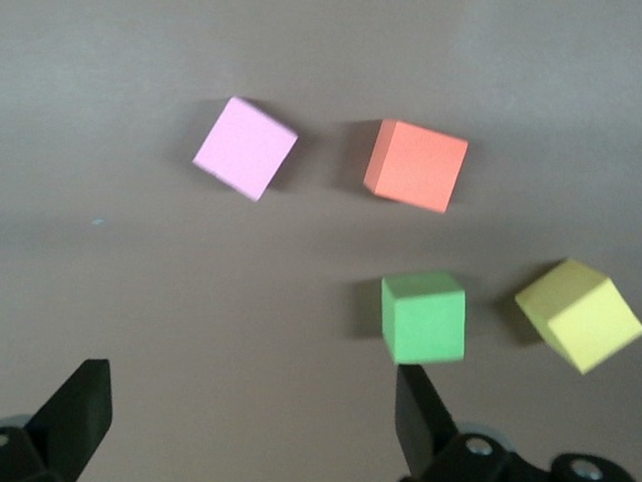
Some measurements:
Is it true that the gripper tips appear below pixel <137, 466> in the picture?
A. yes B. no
B.
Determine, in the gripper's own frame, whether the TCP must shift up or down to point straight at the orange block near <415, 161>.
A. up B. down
A.
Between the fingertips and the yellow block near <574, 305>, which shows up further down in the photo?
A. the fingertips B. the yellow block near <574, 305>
A.
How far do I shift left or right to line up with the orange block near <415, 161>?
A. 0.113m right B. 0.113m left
A.
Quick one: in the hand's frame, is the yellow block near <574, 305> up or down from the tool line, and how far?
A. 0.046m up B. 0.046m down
B.
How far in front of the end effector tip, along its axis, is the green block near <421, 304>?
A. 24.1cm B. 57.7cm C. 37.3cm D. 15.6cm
A.
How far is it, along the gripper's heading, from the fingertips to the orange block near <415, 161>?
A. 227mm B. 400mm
A.
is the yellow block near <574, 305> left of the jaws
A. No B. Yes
A.
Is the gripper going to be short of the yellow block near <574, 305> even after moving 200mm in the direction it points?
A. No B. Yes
B.
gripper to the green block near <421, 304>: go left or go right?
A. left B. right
B.
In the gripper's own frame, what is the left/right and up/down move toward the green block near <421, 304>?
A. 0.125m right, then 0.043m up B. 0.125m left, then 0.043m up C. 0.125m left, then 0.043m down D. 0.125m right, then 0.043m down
D.
